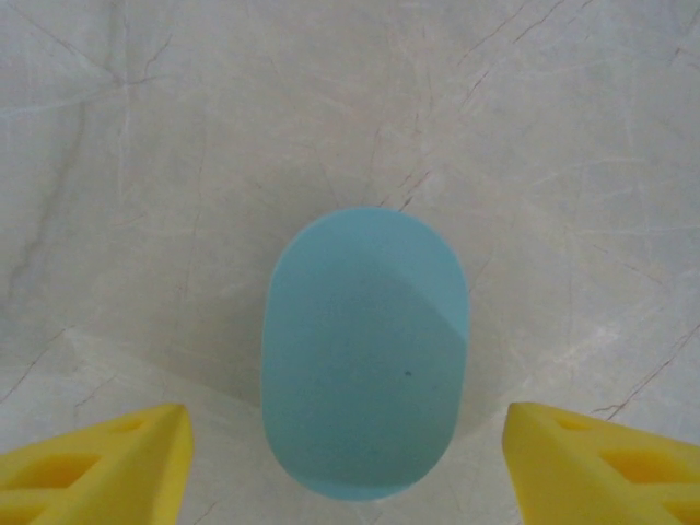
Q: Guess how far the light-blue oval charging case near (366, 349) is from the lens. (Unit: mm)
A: 84 millimetres.
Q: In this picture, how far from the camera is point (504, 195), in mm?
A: 107 millimetres.
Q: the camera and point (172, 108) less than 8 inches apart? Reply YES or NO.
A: YES.
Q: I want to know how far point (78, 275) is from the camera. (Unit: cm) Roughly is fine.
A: 10 centimetres.
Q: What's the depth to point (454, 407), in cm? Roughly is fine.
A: 9 centimetres.
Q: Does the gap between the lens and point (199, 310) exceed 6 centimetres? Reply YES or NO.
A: YES.
